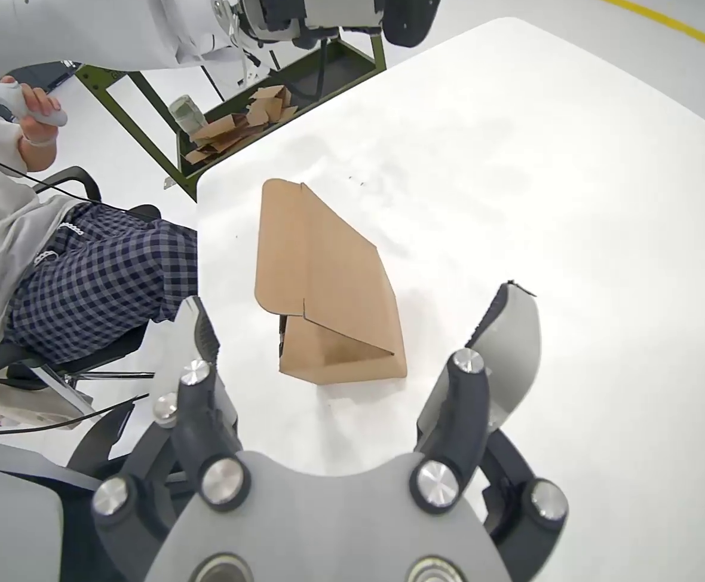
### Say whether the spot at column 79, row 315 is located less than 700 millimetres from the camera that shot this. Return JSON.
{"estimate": true}

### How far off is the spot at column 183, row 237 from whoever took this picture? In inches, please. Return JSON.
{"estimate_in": 17.6}

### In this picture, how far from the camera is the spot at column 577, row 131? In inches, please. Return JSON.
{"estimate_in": 11.6}

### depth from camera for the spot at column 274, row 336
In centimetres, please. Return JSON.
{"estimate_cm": 29.8}

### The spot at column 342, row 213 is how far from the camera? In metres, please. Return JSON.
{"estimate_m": 0.337}

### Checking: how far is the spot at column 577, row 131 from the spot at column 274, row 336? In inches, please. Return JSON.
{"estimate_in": 15.6}

